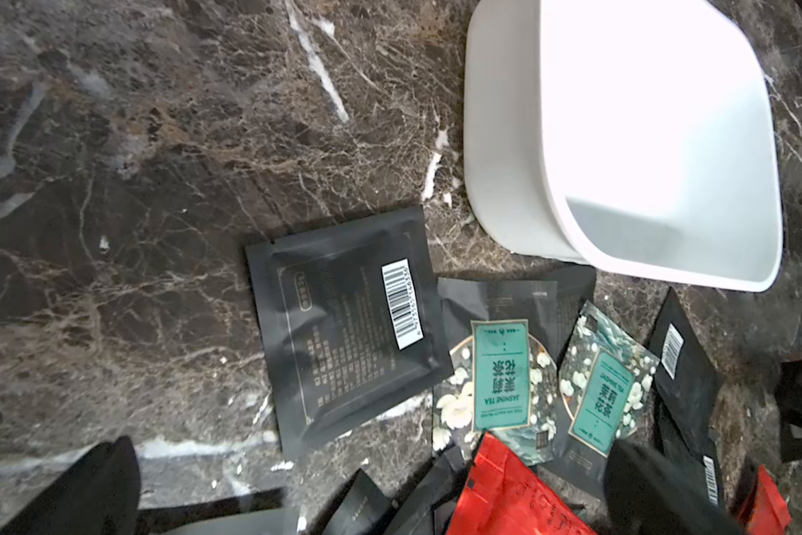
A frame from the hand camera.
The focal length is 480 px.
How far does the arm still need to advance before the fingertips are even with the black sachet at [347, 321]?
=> 3.7 in
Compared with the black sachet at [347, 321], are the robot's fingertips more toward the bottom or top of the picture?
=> bottom
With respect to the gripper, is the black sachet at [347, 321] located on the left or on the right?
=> left
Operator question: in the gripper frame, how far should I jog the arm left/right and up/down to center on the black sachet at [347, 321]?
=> left: 0.6 in / down: 1.8 in
